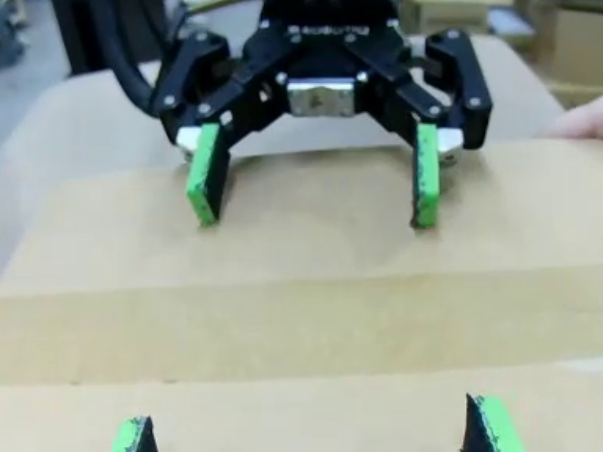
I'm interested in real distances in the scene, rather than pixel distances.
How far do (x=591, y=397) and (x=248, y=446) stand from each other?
0.334ft

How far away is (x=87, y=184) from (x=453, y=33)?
0.196 metres

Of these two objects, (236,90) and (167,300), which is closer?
(167,300)

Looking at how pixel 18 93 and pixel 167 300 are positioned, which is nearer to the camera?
pixel 167 300

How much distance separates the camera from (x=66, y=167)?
51.7 cm

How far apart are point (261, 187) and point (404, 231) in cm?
7.2

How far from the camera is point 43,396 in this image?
16.4 centimetres

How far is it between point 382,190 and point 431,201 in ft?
0.113

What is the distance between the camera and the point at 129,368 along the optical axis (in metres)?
0.178

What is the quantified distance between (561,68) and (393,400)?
186.1cm

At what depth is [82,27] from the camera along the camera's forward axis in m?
2.237

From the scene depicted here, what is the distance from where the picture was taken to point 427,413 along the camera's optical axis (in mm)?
152

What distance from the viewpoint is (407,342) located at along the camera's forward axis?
6.92 inches

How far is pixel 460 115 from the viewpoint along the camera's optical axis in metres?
0.239

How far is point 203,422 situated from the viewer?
0.530 ft

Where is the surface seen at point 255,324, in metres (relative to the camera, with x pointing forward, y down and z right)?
(0.193, 0.033, -0.016)

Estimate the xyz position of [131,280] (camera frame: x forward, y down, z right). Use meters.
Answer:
(0.215, 0.020, -0.066)

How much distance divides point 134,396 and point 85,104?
1.781 feet

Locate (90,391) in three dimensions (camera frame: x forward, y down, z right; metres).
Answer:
(0.169, 0.052, -0.068)

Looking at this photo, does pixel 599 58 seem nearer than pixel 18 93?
Yes

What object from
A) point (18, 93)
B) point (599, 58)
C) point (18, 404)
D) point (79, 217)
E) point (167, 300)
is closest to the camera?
point (18, 404)

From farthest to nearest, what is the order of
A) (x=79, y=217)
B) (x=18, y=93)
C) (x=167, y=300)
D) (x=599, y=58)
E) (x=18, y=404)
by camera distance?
(x=18, y=93), (x=599, y=58), (x=79, y=217), (x=167, y=300), (x=18, y=404)

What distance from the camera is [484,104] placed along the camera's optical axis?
23.4cm
